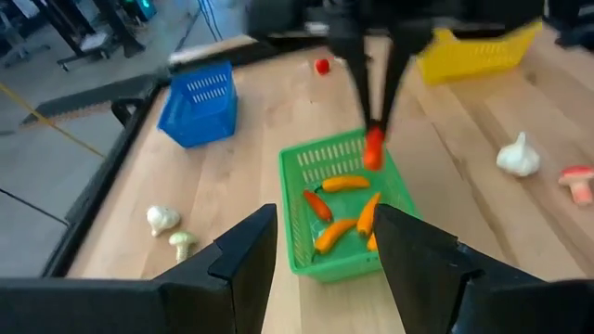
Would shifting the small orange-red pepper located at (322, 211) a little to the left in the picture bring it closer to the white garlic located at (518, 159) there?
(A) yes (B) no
(B) no
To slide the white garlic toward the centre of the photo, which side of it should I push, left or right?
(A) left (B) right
(B) right
